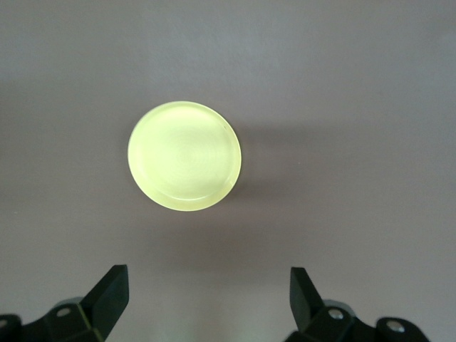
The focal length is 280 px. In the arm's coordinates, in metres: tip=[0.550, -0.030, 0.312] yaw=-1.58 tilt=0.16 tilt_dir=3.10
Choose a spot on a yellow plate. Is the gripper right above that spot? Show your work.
Yellow plate: at (184, 149)
Spot straight below the gripper: (222, 157)
Error right in the image ≈ -0.063 m
Error up in the image ≈ 0.013 m
Image right, in the arm's axes = (cos(yaw), sin(yaw)) = (cos(-1.58), sin(-1.58)) = (-0.009, -1.000)
Image up, in the arm's axes = (-sin(yaw), cos(yaw)) = (1.000, -0.009)
Move = error right × image right + error up × image up = -0.063 × (-0.009, -1.000) + 0.013 × (1.000, -0.009) = (0.014, 0.063) m
New position = tip + move = (0.550, -0.030) + (0.014, 0.063) = (0.564, 0.033) m
Length of the move = √(0.014² + 0.063²) = 0.065 m
Lined up (within 0.02 m)? 0.065 ≥ 0.02, so no
